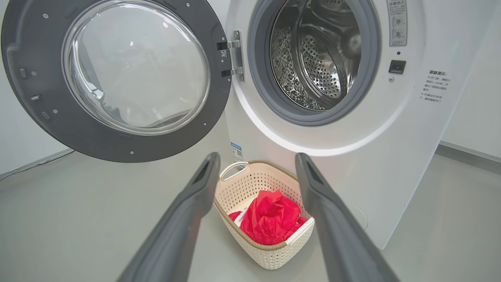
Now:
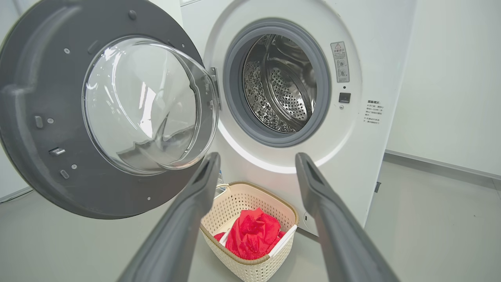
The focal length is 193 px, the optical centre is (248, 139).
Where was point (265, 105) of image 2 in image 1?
[293, 80]
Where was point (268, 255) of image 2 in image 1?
[285, 242]
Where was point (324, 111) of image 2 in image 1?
[367, 83]
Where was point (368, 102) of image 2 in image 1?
[429, 72]
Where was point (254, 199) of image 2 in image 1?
[274, 180]
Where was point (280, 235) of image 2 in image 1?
[299, 221]
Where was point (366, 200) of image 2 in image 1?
[407, 194]
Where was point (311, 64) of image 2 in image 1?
[356, 25]
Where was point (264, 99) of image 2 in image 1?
[292, 72]
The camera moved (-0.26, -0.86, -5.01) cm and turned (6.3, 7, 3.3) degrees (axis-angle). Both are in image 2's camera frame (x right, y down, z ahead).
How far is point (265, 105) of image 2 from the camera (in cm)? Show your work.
Same point in image 1: (293, 80)
Lens distortion: small
Corrected for the turn = (293, 80) rotated by (-6.3, -7, -3.3) degrees = (265, 102)
Disparity in y = 102 - 105 = -3 px, too small to triangulate
Estimated depth ~ 53.2 cm
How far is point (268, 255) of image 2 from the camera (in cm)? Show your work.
Same point in image 1: (285, 242)
Lens distortion: small
Corrected for the turn = (285, 242) rotated by (-6.3, -7, -3.3) degrees = (269, 267)
Disparity in y = 267 - 255 = 12 px
Pixels from centre = 267 - 139 = 128 px
Depth = (focal length * move down - pixels from centre * move ahead) / disparity = (193 * (-0.86) - 128 * (-5.01)) / 12 = (-165.98 - (-641.28)) / 12 = 475.3 / 12 = 39.6 cm
